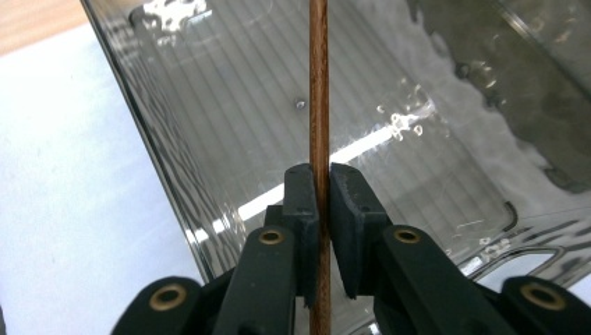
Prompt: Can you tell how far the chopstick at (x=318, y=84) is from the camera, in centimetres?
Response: 9.1 centimetres

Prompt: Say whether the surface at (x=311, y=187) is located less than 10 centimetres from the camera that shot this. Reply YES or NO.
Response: YES

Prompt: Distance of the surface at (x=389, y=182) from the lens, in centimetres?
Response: 18.1 centimetres

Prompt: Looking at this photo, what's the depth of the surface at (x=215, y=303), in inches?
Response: 2.4 inches

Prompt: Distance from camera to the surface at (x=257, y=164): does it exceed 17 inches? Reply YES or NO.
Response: NO

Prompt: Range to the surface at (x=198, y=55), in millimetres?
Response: 212 millimetres

